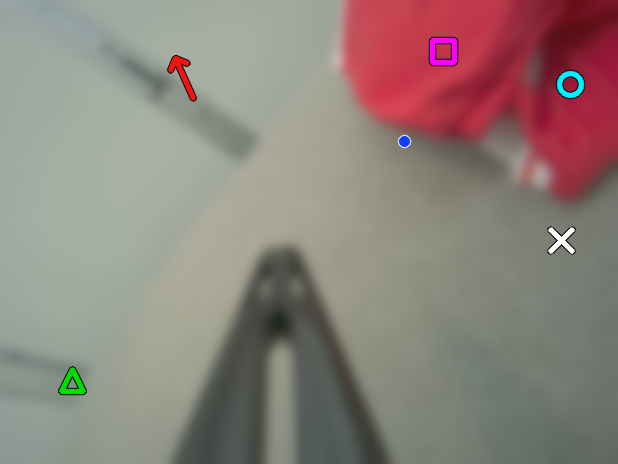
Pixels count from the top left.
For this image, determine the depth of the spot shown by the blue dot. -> 212 millimetres from the camera.
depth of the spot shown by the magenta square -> 148 millimetres.
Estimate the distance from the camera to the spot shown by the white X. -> 136 millimetres from the camera.
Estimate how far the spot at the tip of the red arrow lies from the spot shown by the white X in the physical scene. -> Close to 699 millimetres.
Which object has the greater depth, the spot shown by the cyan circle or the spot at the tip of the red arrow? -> The spot at the tip of the red arrow is more distant.
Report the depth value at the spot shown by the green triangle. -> 1012 millimetres or so.
